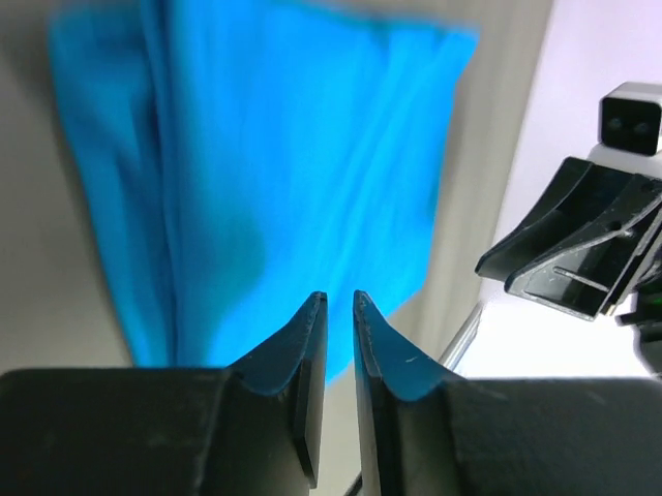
(1) Tell me how far into the scene pixel (69, 127) sits, measured from the camera.
A. 2.3in
B. 4.0in
C. 1.3in
Solution: B
(2) Tell me how far into the scene pixel (360, 211) sits, measured from the camera.
A. 13.7in
B. 5.3in
C. 8.5in
Solution: C
(3) Tell me how far into the scene pixel (473, 86) sits, measured from the camera.
A. 28.7in
B. 7.0in
C. 14.2in
D. 58.1in
Solution: C
(4) Tell me how far into the scene pixel (83, 27) sits, measured from the camera.
A. 3.7in
B. 2.4in
Solution: A
(5) Tell me how far into the scene pixel (395, 153) sits, measured from the camera.
A. 15.5in
B. 9.1in
Solution: B
(6) Tell me how far into the scene pixel (507, 343) sits, measured from the camera.
A. 32.6in
B. 23.0in
Solution: A
